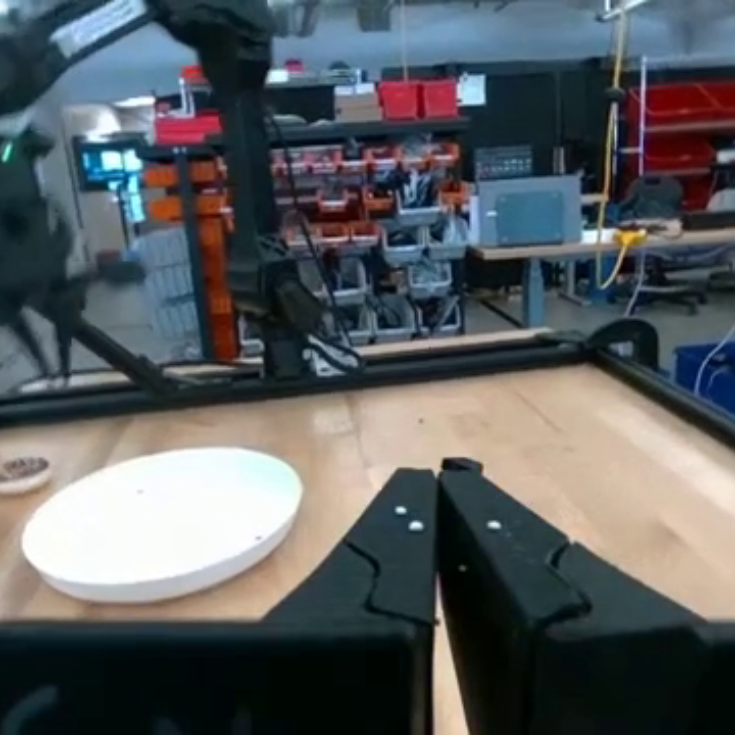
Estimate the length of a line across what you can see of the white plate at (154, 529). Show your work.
Physical size ≈ 18.2 cm
Edge pixels: (29, 559), (300, 491)
Size in pixels = √((300 - 29)² + (559 - 491)²) = 279 px
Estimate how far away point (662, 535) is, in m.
0.43
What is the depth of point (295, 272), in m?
0.72
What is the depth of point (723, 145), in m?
3.53
